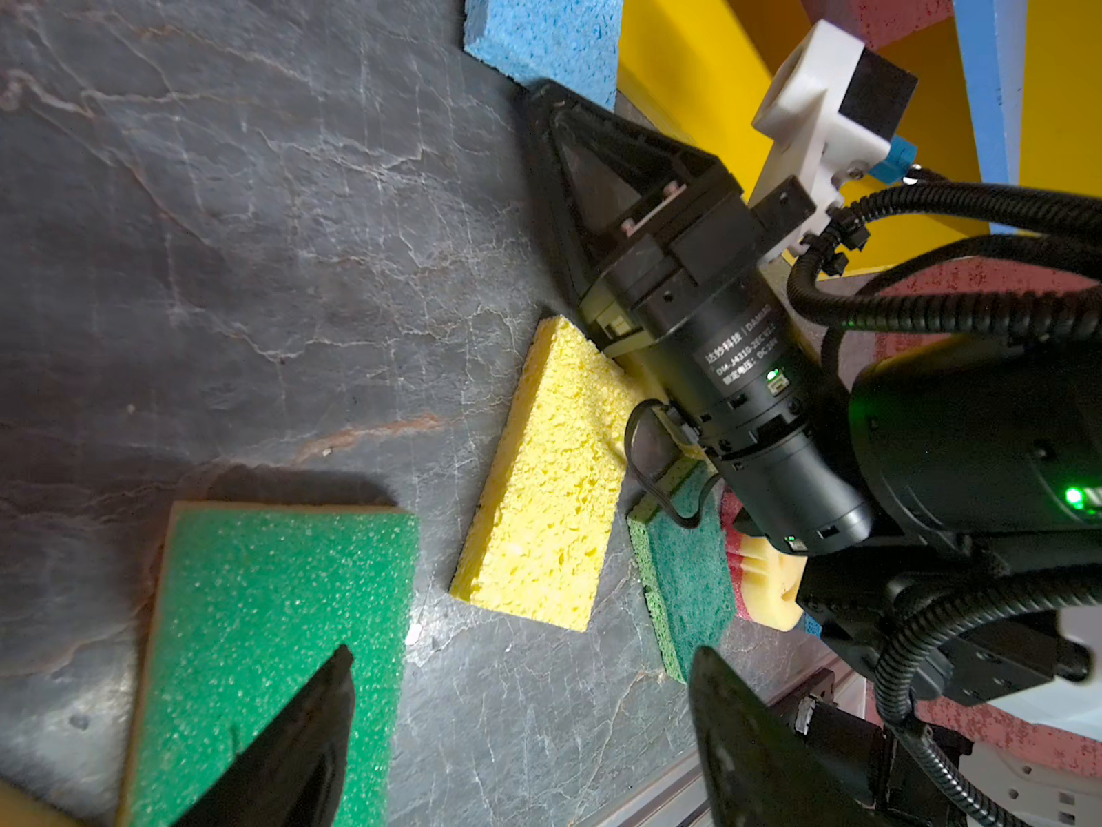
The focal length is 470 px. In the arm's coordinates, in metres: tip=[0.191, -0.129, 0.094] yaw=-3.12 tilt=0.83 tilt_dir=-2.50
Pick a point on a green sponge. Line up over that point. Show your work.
Green sponge: pixel (281, 584)
Spot straight below the gripper: (369, 582)
Gap right in the image ≈ -0.025 m
Gap up in the image ≈ 0.006 m
Image right, in the arm's axes = (cos(yaw), sin(yaw)) = (cos(-3.12), sin(-3.12)) = (-1.000, -0.022)
Image up, in the arm's axes = (-sin(yaw), cos(yaw)) = (0.022, -1.000)
Move = gap right · image right + gap up · image up = -0.025 · (-1.000, -0.022) + 0.006 · (0.022, -1.000) = (0.025, -0.005) m
New position = tip + move = (0.191, -0.129) + (0.025, -0.005) = (0.216, -0.134) m
Length of the move = √(0.025² + (-0.005)²) = 0.025 m
Lined up before moving (within 0.02 m)? 0.025 ≥ 0.02, so no
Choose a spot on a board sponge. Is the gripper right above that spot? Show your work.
Board sponge: pixel (538, 538)
Spot straight below the gripper: (369, 582)
Gap right in the image ≈ 0.077 m
Gap up in the image ≈ -0.003 m
Image right, in the arm's axes = (cos(yaw), sin(yaw)) = (cos(-3.12), sin(-3.12)) = (-1.000, -0.022)
Image up, in the arm's axes = (-sin(yaw), cos(yaw)) = (0.022, -1.000)
Move = gap right · image right + gap up · image up = 0.077 · (-1.000, -0.022) + (-0.003) · (0.022, -1.000) = (-0.077, 0.001) m
New position = tip + move = (0.191, -0.129) + (-0.077, 0.001) = (0.114, -0.128) m
Length of the move = √((-0.077)² + 0.001²) = 0.077 m
Lined up (within 0.02 m)? 0.077 ≥ 0.02, so no
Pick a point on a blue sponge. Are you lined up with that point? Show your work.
Blue sponge: pixel (538, 38)
Spot straight below the gripper: (369, 582)
Gap right in the image ≈ 0.073 m
Gap up in the image ≈ 0.190 m
Image right, in the arm's axes = (cos(yaw), sin(yaw)) = (cos(-3.12), sin(-3.12)) = (-1.000, -0.022)
Image up, in the arm's axes = (-sin(yaw), cos(yaw)) = (0.022, -1.000)
Move = gap right · image right + gap up · image up = 0.073 · (-1.000, -0.022) + 0.190 · (0.022, -1.000) = (-0.069, -0.192) m
New position = tip + move = (0.191, -0.129) + (-0.069, -0.192) = (0.122, -0.321) m
Length of the move = √((-0.069)² + (-0.192)²) = 0.204 m
Lined up (within 0.02 m)? 0.204 ≥ 0.02, so no
